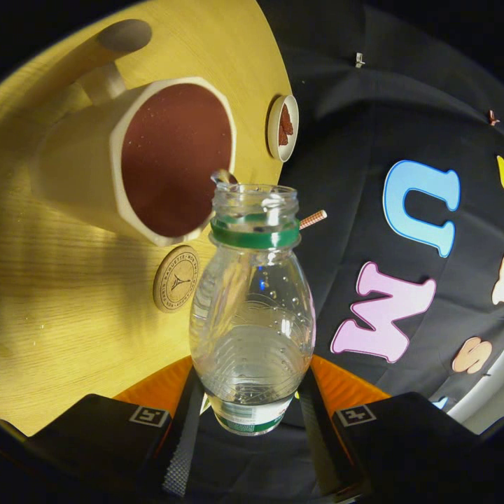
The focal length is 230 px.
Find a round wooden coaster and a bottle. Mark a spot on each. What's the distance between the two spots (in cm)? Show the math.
Round wooden coaster: pixel (178, 295), depth ~ 26.8 cm
Bottle: pixel (252, 324), depth ~ 8.9 cm
Offset across the image ~ 9.5 cm
Depth offset = 26.8 - 8.9 = 17.9 cm
Total distance = sqrt(offset across the image**2 + depth offset**2) = sqrt(9.5**2 + 17.9**2) = 20.3 cm
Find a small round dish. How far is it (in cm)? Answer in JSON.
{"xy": [286, 100], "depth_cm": 41.8}
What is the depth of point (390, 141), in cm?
56.7
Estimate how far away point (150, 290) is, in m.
0.221
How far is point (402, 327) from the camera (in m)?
0.595
